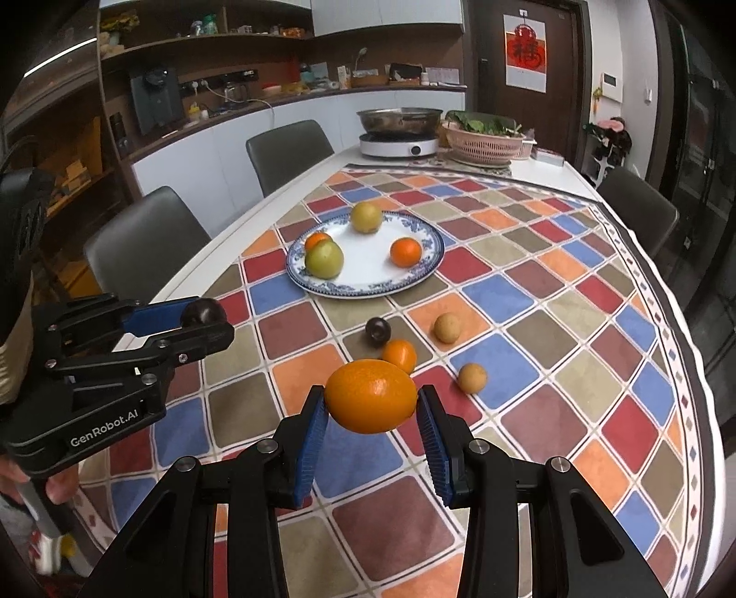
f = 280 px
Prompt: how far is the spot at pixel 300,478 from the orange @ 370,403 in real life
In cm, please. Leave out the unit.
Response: 3.9

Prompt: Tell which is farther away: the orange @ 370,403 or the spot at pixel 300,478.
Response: orange @ 370,403

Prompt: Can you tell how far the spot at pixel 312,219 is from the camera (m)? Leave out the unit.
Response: 0.482

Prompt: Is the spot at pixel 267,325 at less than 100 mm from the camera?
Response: no

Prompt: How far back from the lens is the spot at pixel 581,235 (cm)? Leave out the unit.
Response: 40.4

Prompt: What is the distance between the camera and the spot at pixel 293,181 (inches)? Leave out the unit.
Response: 26.3

